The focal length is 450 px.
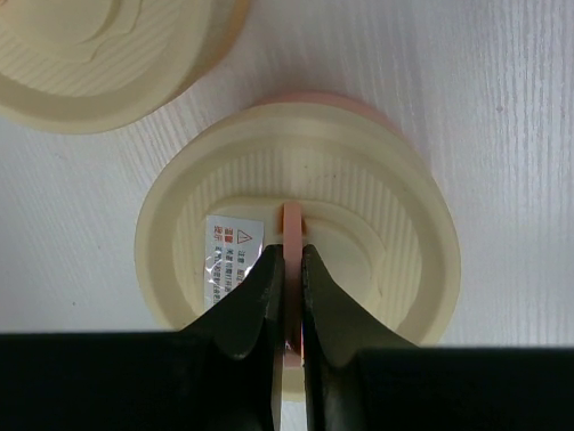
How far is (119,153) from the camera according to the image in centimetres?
22.6

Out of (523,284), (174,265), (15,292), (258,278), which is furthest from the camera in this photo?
(15,292)

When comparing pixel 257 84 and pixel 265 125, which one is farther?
pixel 257 84

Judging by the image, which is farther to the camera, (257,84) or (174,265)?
(257,84)

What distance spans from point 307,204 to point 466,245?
0.11 m

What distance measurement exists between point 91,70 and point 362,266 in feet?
0.38

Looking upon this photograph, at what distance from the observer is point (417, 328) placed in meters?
0.17

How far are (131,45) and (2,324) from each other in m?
0.23

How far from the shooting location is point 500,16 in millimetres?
177

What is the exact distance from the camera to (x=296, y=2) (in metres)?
0.18

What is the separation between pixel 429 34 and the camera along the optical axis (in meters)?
0.18

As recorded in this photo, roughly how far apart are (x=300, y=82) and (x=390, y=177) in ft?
0.26

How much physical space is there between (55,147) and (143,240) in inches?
4.19

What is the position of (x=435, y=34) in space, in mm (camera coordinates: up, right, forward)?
(76, 62, 183)

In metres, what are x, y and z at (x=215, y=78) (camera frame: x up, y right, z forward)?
(0.063, -0.033, 0.202)

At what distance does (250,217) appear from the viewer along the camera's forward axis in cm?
14.9

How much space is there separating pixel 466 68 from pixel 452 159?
4.1 centimetres

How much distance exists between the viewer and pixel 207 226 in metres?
0.15

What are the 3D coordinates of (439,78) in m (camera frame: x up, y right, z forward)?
(0.060, 0.067, 0.191)

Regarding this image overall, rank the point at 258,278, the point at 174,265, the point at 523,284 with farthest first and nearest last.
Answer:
the point at 523,284, the point at 174,265, the point at 258,278

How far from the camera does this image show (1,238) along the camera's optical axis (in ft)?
0.85

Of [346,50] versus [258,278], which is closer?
[258,278]

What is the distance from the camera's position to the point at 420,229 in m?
0.15
